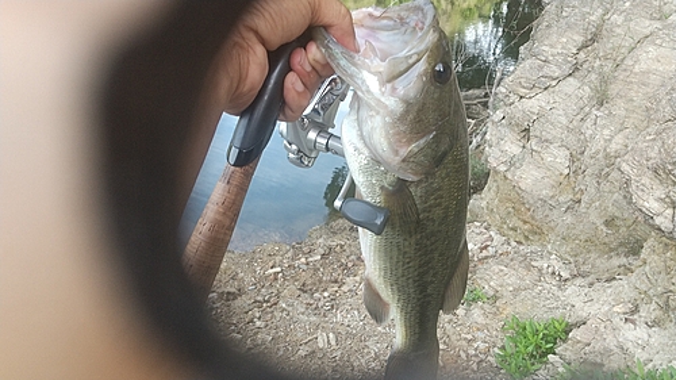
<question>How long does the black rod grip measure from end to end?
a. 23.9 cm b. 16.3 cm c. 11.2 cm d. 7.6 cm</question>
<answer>c.</answer>
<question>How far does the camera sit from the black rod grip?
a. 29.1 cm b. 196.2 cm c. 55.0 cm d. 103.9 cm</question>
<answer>c.</answer>
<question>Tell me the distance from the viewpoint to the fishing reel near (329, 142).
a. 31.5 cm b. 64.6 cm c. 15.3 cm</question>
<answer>b.</answer>
